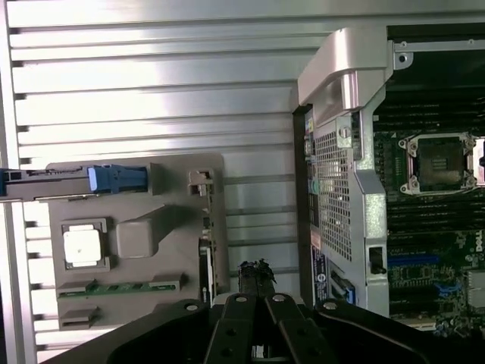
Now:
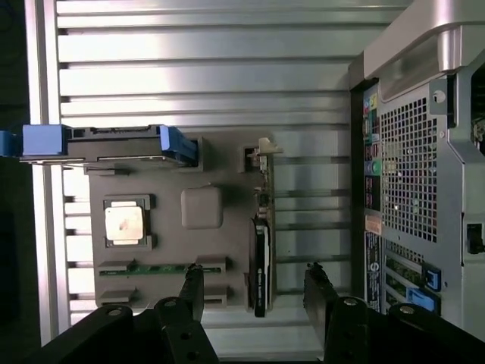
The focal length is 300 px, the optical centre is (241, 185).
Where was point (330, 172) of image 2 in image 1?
[280, 189]
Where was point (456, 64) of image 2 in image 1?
[355, 104]
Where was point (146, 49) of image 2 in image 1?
[99, 79]
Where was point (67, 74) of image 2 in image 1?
[23, 104]
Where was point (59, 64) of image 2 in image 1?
[15, 95]
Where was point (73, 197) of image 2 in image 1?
[33, 222]
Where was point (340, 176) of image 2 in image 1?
[289, 193]
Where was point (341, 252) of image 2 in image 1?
[291, 265]
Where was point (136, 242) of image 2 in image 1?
[94, 263]
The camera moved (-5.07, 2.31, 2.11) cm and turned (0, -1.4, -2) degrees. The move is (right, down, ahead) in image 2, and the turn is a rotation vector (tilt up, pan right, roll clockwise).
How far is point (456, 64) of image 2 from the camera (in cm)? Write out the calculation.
In image 1: (355, 104)
Lens distortion: small
With the camera's turn undone = (355, 104) rotated by (0, 1.4, 2) degrees = (366, 107)
Shift in x = 366 - 456 = -90 px
Pixels from centre = 366 - 241 = 125 px
Depth = (focal length * move right - pixels from centre * move ahead) / shift = (300 * (-5.07) - 125 * 2.11) / (-90) = (-1521 - 263.75) / (-90) = -1784.75 / (-90) = 19.8 cm
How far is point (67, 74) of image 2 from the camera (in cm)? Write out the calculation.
In image 1: (23, 104)
Lens distortion: small
With the camera's turn undone = (23, 104) rotated by (0, 1.4, 2) degrees = (37, 98)
Shift in x = 37 - 67 = -30 px
Pixels from centre = 37 - 241 = -204 px
Depth = (focal length * move right - pixels from centre * move ahead) / shift = (300 * (-5.07) - (-204) * 2.11) / (-30) = (-1521 - (-430.44)) / (-30) = -1090.56 / (-30) = 36.4 cm
